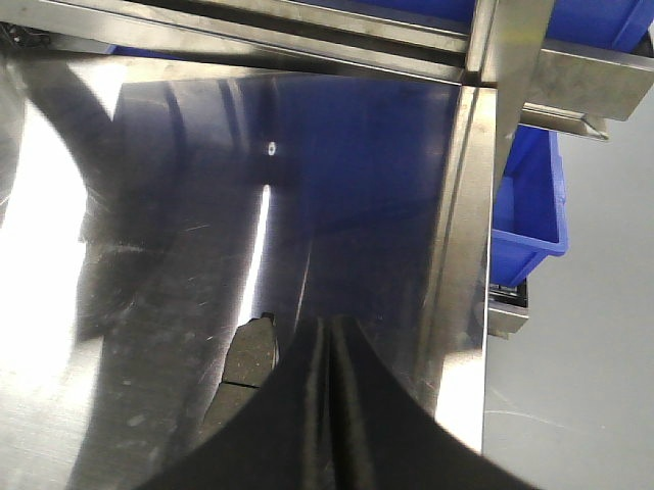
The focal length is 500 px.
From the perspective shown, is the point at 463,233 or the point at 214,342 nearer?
the point at 214,342

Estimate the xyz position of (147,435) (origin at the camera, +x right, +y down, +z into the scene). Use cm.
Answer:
(-10.9, 12.9, 31.5)

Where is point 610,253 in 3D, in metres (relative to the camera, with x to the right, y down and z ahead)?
(0.742, 0.070, 1.323)

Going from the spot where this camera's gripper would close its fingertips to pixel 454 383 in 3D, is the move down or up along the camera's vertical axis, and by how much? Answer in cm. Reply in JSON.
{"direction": "down", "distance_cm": 7.1}

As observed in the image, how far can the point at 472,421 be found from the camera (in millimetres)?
313

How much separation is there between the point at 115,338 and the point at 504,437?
949 millimetres

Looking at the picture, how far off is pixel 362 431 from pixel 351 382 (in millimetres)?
15

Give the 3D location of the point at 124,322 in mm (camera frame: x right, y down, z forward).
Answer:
(-144, 68, 366)

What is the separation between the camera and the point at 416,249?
39.5 centimetres

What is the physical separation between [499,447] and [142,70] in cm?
97.4

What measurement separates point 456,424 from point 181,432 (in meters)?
0.169

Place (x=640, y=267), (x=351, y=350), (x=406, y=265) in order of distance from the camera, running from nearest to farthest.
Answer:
(x=351, y=350) → (x=406, y=265) → (x=640, y=267)

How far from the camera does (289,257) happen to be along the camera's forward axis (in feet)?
1.296

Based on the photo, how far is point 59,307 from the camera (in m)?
0.377

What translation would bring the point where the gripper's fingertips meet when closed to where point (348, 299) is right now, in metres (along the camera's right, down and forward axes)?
(0.018, 0.023, 0.249)

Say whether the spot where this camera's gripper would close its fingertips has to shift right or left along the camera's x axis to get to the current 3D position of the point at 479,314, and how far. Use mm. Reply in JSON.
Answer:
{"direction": "right", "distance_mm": 109}

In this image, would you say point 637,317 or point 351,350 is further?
point 637,317

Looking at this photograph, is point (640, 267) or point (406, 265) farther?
point (640, 267)

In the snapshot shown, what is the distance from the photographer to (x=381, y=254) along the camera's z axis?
39.3 centimetres

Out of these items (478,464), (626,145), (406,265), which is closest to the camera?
(478,464)

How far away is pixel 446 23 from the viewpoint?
549 mm

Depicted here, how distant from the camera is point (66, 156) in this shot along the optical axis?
1.597 feet

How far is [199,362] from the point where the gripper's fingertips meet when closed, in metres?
0.246

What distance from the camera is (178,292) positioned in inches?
14.93

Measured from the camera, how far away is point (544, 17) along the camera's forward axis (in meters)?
0.449

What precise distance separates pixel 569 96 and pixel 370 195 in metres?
0.293

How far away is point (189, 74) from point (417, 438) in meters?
0.547
